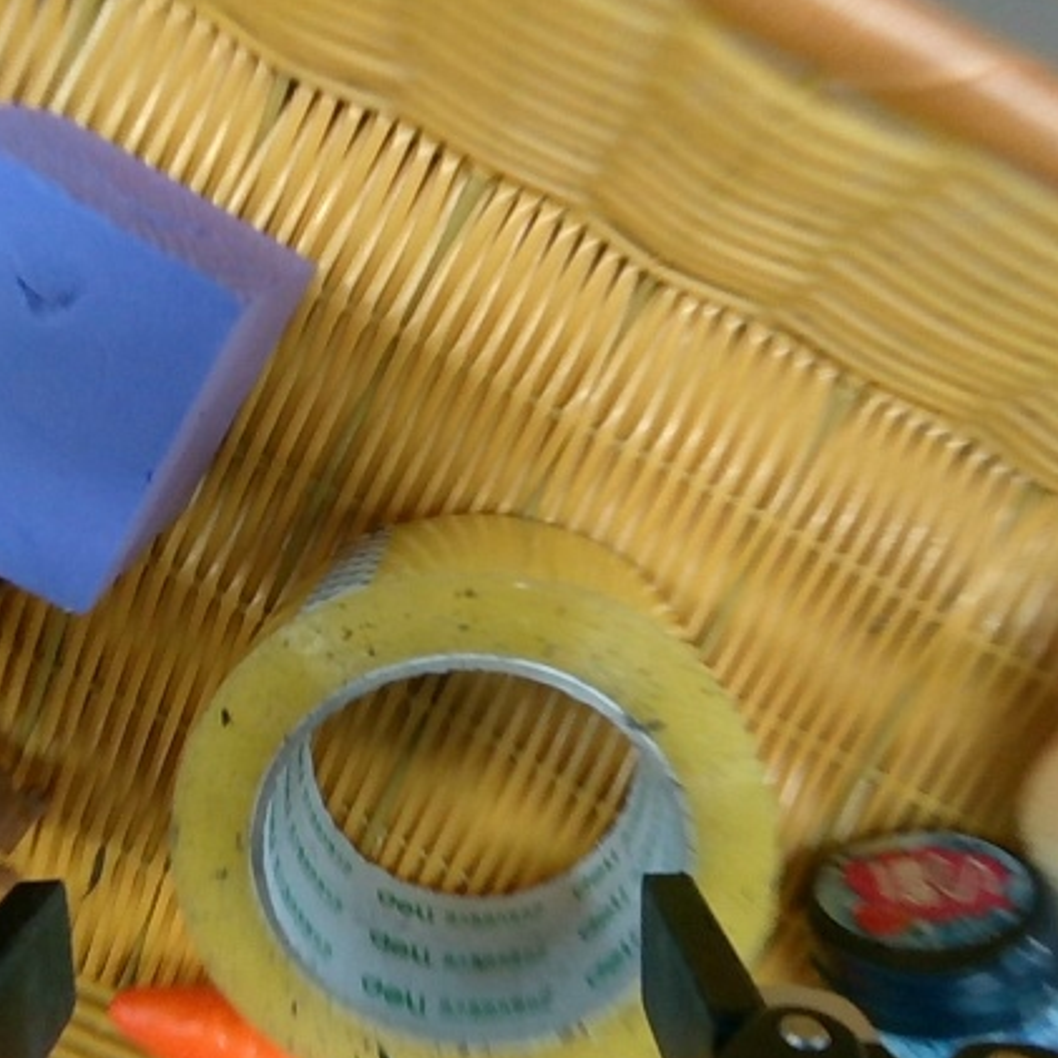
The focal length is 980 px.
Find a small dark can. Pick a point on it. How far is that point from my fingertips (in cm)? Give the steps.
Where the fingertips would meet: pixel (359, 890), depth ≈ 16.4 cm
Small dark can: pixel (933, 923), depth ≈ 18.9 cm
Ahead = object depth − fingertip depth = 18.9 − 16.4 = 2.5 cm
Right of the fingertips ≈ 11.1 cm
Down from the fingertips ≈ 1.6 cm
Distance = √(ahead² + right² + down²) = √(2.5² + 11.1² + 1.6²) = 11.5 cm
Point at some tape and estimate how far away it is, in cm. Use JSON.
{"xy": [473, 820], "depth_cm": 21.9}
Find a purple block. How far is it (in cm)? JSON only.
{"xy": [28, 345], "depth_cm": 14.3}
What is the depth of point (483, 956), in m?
0.206
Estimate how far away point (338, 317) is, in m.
0.192
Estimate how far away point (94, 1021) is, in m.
0.230
